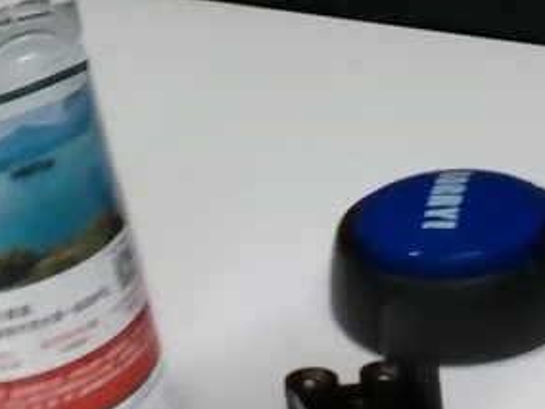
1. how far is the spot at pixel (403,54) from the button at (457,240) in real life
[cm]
Roughly 28.2 cm
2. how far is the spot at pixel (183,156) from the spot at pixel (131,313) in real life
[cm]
Roughly 23.9 cm
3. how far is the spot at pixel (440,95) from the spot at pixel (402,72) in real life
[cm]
Roughly 4.4 cm
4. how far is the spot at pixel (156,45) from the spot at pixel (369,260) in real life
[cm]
Roughly 36.4 cm
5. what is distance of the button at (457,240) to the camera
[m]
Roughly 0.360 m
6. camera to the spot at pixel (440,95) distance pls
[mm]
Roughly 567 mm
